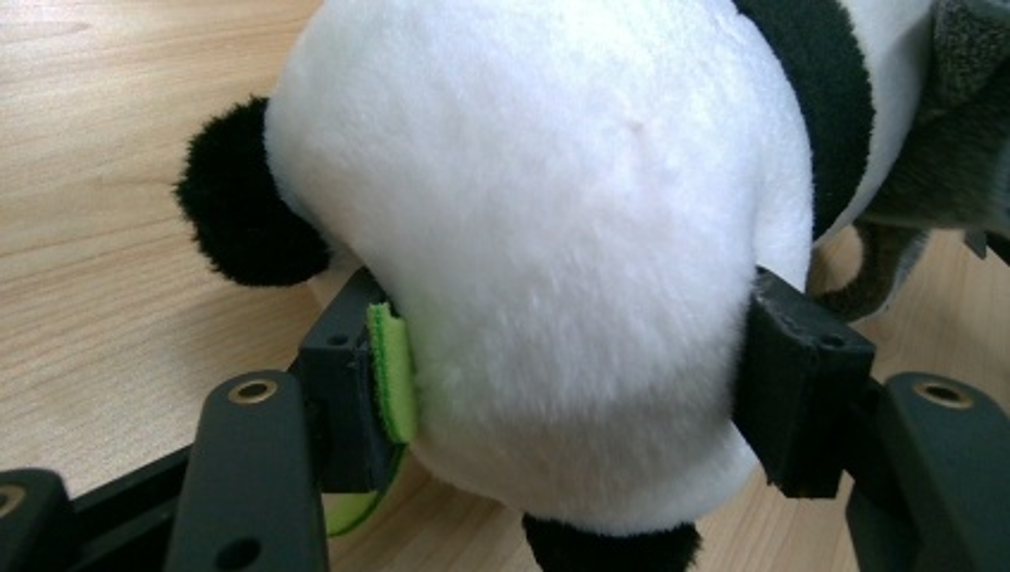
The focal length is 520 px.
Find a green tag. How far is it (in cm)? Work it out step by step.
Pixel: (394, 372)
Edges: (386, 304), (400, 442)
Size in the image = sqrt((400 - 386)**2 + (442 - 304)**2) = 139 px
Real size ~ 2.1 cm
Depth = focal length * real size / size in the image = 520 * 2.1 / 139 = 7.9 cm
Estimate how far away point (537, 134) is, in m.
0.081
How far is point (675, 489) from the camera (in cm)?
7.9
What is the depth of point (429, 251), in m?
0.075
